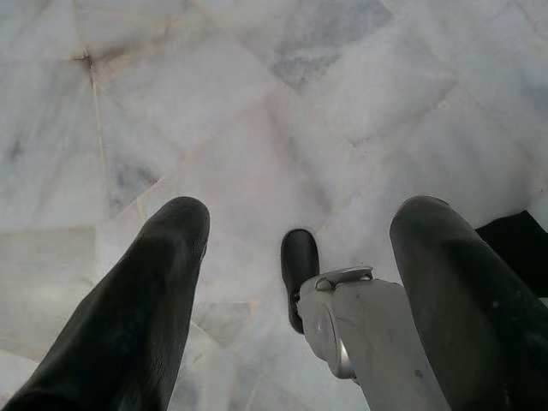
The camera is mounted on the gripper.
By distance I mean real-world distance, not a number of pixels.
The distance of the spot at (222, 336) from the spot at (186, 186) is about 28 cm.
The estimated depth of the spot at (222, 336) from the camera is 63 cm.
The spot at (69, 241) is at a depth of 62 cm.
